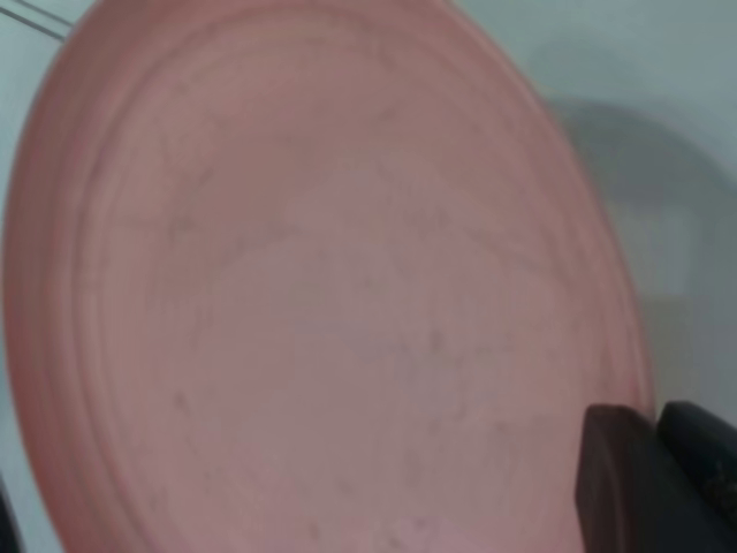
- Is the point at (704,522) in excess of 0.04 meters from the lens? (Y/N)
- Y
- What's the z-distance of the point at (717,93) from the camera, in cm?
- about 18.8 centimeters
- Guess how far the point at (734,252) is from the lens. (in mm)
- about 179 millimeters
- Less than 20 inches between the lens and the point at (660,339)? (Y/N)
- Y
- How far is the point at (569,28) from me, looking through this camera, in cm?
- about 22.4 centimeters
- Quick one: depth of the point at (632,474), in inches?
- about 3.9 inches
